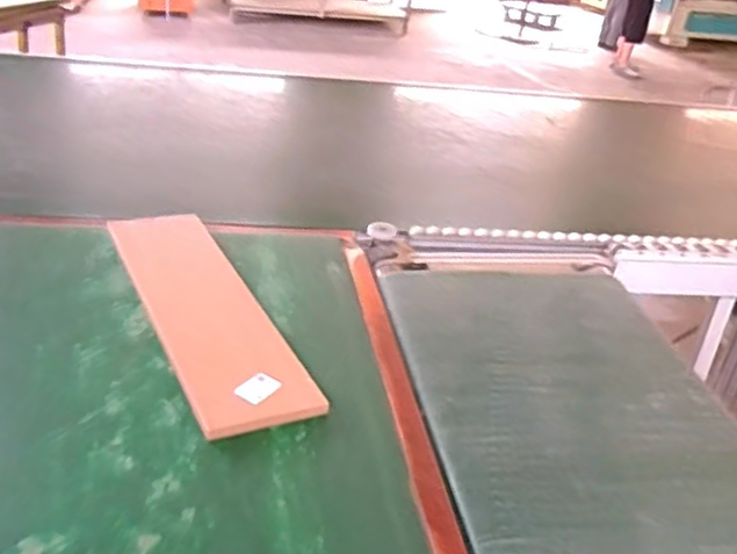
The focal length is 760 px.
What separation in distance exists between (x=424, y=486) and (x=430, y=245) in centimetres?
74.5

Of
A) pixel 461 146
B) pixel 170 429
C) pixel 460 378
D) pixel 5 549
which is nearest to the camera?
pixel 5 549

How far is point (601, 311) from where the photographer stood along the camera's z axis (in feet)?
4.750

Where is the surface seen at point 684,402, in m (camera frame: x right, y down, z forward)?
(0.483, 0.192, 1.186)

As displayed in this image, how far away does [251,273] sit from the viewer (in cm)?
142.6

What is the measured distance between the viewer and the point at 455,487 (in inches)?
39.28

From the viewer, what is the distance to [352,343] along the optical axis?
1.257 metres

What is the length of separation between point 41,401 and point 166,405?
16.7cm

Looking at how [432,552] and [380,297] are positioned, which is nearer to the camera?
[432,552]

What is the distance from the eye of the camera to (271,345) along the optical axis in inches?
46.12

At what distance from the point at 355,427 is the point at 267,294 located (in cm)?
38.6

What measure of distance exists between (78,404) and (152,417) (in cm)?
10.3

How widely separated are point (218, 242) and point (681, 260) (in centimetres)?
101.7

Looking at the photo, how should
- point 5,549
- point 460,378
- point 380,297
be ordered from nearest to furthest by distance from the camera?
point 5,549, point 460,378, point 380,297

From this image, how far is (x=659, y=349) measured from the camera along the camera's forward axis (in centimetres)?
139.6

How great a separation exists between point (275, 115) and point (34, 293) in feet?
4.436

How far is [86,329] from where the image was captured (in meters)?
1.182

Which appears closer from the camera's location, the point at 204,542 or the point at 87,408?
the point at 204,542

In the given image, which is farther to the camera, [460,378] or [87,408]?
[460,378]

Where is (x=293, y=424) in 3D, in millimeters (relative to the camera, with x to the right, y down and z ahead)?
(-105, 205, 1060)

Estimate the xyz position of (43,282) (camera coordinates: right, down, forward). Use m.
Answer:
(-0.544, 0.010, 1.265)

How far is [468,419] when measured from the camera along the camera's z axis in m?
1.126

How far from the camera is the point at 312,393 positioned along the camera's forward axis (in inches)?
43.02
